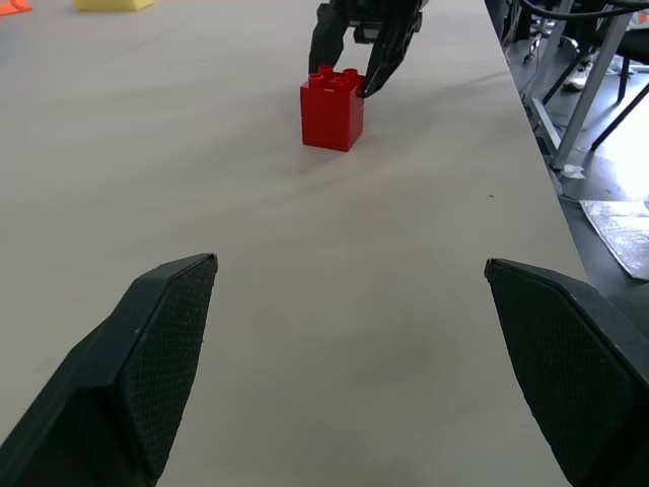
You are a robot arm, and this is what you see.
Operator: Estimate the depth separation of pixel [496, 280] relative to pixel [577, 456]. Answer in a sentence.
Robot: How much farther pixel [496, 280] is than pixel [577, 456] from the camera: 3 cm.
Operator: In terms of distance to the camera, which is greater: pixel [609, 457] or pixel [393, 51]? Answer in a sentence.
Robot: Depth comparison of pixel [609, 457] and pixel [393, 51]: the farther is pixel [393, 51].
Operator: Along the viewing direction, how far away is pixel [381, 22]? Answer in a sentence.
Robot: In camera coordinates, pixel [381, 22] has a depth of 27 cm.
